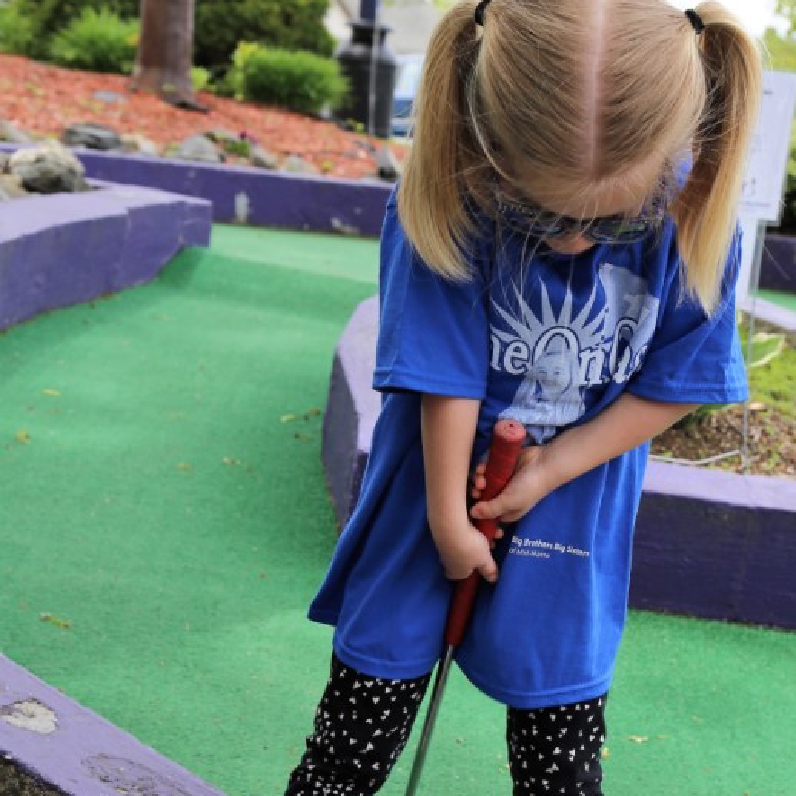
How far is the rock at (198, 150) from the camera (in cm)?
1111.7
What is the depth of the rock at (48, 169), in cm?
711.7
